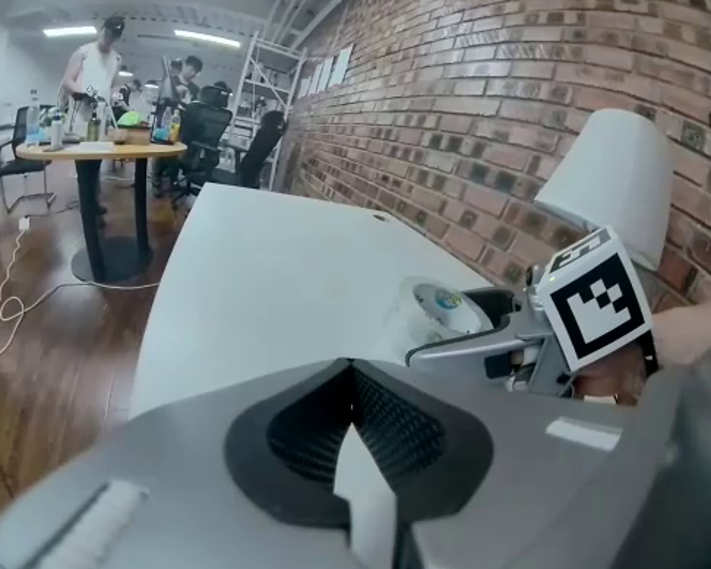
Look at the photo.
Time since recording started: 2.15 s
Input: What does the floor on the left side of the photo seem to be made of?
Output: The floor seems to be made of dark, reddish-brown wood.
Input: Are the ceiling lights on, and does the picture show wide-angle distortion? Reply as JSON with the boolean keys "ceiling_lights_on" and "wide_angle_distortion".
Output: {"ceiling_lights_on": true, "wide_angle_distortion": true}
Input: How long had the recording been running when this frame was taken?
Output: The recording had been running for 2.15 s.
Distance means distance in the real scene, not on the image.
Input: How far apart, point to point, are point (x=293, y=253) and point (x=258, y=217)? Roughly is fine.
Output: approx. 13 cm
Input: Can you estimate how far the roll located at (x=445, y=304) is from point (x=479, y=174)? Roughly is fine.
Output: approx. 41 cm
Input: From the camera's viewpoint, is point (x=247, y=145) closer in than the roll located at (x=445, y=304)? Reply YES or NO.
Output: NO
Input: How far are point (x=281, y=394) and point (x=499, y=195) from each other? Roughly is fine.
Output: approx. 55 cm
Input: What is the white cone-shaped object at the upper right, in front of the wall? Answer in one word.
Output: Lampshade
